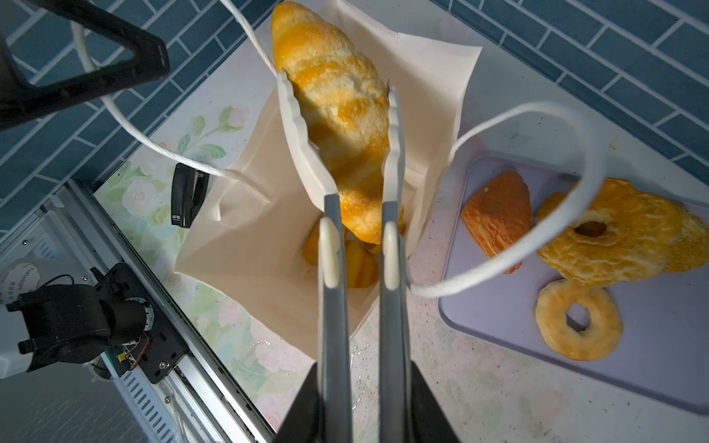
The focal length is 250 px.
### Tell me: pixel (527, 343) or the long striped roll seen at (337, 107), which is nearer the camera?
A) the long striped roll seen at (337, 107)
B) pixel (527, 343)
A) the long striped roll seen at (337, 107)

### Pixel (239, 247) or the lavender board seen at (652, 364): which one is nearer the camera?
A) the lavender board seen at (652, 364)
B) pixel (239, 247)
B) pixel (239, 247)

### Depth check: is pixel (116, 332) in front of pixel (180, 28) from the camera's point of view?
A) Yes
B) No
A) Yes

### Has pixel (68, 402) got more than 0.21 meters of space between it and the camera?
A) Yes
B) No
A) Yes

### How far back from the lens is pixel (523, 409)?
A) 0.503 meters
B) 0.716 meters
C) 0.353 meters
C) 0.353 meters

### How far apart are the long striped roll seen at (337, 107) and the lavender board seen at (652, 364) in real space, point to point?
A) 1.101 meters
B) 0.528 meters
C) 2.294 meters
D) 0.253 meters
B) 0.528 meters

### Camera-to-pixel (482, 196) range?
A) 0.642 meters
B) 0.385 meters
C) 0.231 meters
D) 1.071 meters
B) 0.385 meters

